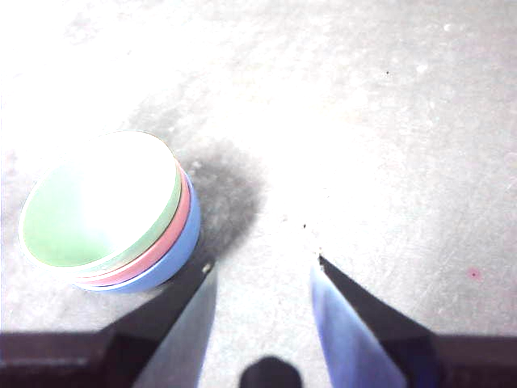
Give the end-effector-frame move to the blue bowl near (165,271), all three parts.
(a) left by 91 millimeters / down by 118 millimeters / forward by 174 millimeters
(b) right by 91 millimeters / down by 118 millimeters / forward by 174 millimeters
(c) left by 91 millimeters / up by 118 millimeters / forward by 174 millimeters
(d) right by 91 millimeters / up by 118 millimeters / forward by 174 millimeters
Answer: (a)
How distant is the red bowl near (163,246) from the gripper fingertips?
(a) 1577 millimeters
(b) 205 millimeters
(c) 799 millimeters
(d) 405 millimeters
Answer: (b)
